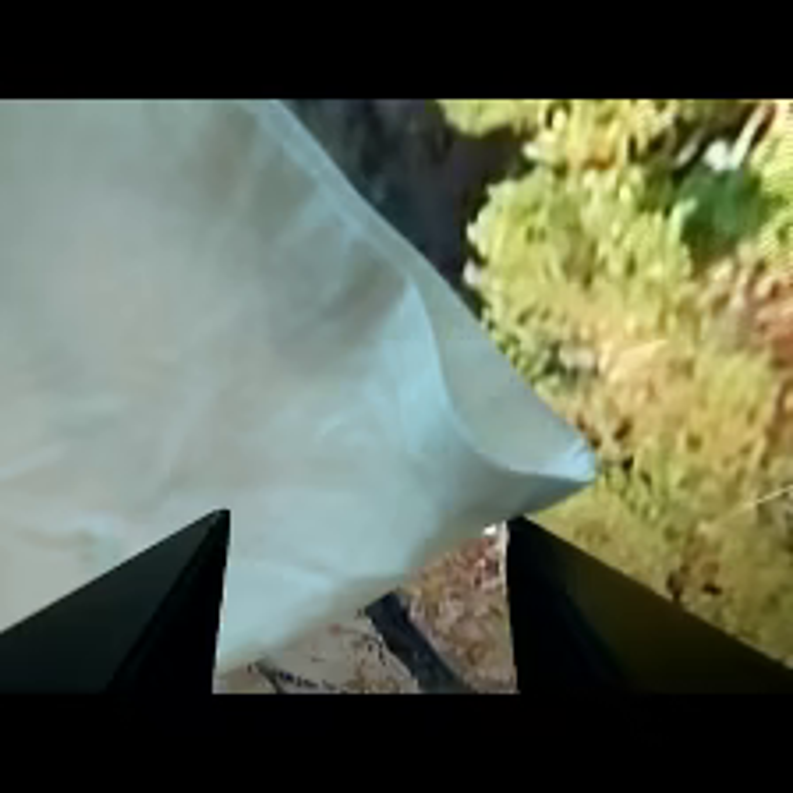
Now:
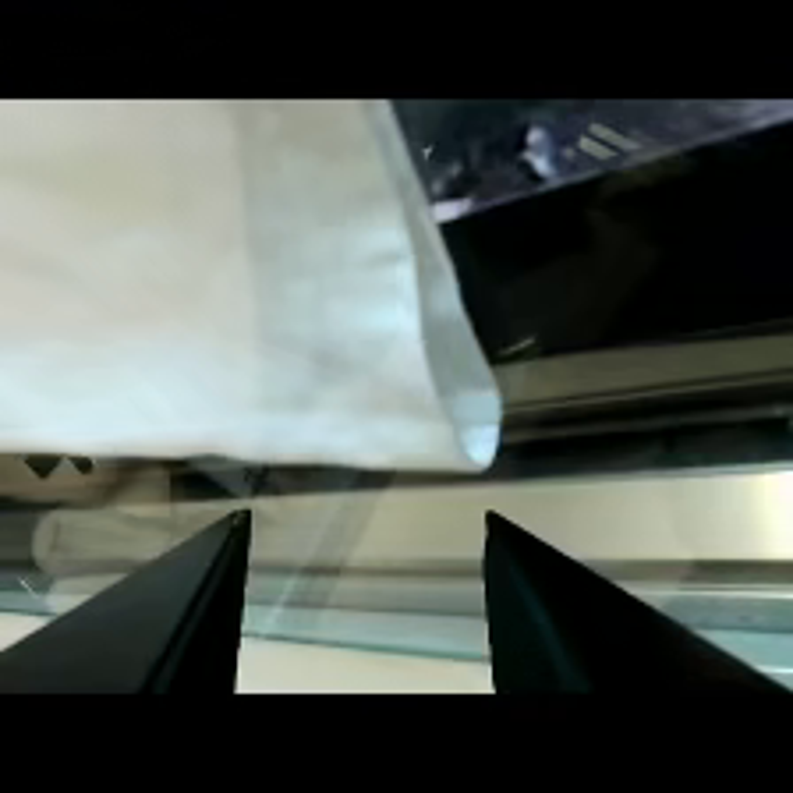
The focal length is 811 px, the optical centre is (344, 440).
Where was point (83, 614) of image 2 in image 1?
on the gripper
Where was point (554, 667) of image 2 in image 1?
on the gripper
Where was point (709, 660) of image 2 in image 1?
on the gripper
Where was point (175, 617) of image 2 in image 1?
on the gripper
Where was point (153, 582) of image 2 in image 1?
on the gripper
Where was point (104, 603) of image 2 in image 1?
on the gripper
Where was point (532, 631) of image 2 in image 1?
on the gripper
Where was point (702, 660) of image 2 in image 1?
on the gripper
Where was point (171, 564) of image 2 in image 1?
on the gripper
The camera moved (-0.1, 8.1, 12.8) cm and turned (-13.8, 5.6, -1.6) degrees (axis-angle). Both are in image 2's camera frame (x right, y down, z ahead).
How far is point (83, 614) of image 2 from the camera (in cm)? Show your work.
Match in image 1: it moves with the camera, so can't triangulate
Depth by eye ≈ 11.8 cm
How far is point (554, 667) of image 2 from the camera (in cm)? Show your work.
Match in image 1: it moves with the camera, so can't triangulate
Depth by eye ≈ 12.3 cm
